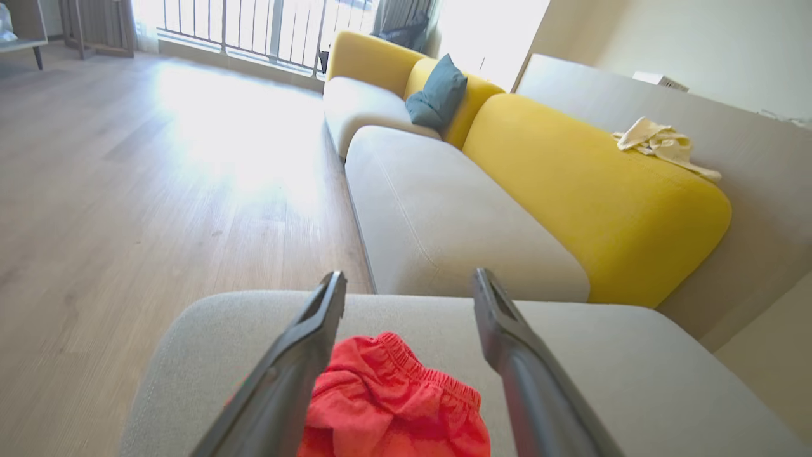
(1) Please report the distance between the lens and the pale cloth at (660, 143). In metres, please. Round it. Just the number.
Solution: 0.84
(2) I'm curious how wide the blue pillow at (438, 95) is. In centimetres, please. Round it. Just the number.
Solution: 33
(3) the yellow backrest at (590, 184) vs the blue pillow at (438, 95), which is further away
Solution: blue pillow
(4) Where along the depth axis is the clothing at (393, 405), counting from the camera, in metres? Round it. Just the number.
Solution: 0.26
